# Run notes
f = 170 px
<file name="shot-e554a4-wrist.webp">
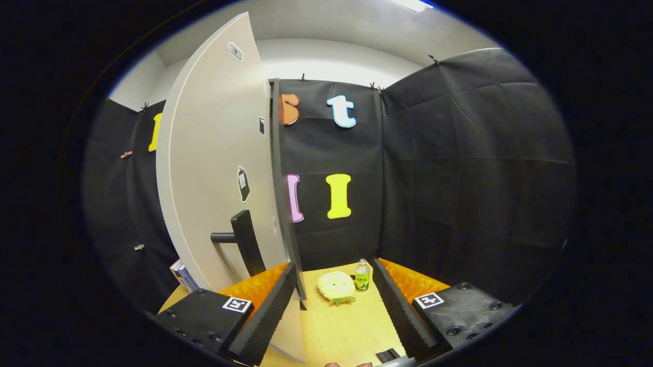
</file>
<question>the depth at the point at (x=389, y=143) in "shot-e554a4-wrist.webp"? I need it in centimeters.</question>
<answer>96.7</answer>
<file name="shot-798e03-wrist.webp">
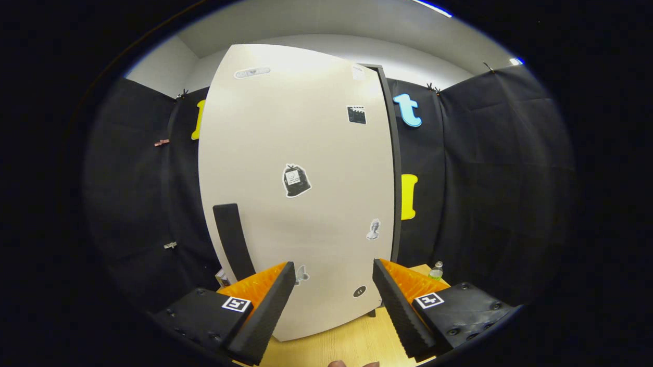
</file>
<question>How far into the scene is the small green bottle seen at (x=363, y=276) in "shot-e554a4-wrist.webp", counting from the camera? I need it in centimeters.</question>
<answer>60.0</answer>
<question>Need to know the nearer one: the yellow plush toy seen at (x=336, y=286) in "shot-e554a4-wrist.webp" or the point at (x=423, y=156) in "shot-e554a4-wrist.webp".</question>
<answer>yellow plush toy seen at (x=336, y=286) in "shot-e554a4-wrist.webp"</answer>
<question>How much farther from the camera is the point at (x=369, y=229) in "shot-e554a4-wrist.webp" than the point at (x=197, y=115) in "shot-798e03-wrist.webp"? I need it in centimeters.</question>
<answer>35.1</answer>
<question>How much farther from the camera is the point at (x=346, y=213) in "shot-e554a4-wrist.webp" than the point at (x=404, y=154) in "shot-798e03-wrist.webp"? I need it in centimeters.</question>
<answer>15.2</answer>
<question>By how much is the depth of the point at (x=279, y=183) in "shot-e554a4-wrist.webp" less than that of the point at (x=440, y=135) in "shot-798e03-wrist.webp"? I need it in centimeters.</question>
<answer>43.5</answer>
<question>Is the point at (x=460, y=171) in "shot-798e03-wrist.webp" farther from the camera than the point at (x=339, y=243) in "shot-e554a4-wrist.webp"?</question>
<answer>no</answer>
